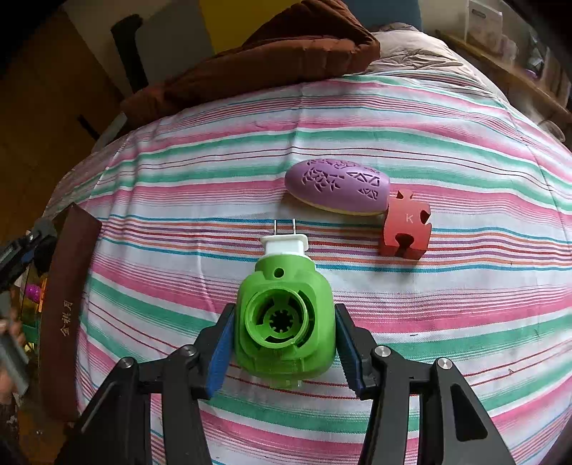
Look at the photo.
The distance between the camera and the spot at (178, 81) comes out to 27.0 cm.
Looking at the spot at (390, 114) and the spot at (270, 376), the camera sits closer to the spot at (270, 376).
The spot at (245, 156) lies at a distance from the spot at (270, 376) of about 18.5 cm.
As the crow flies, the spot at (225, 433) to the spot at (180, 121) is 37.7 cm.
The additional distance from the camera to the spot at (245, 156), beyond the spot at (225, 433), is 9.5 cm.
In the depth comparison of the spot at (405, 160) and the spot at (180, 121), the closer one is the spot at (405, 160).
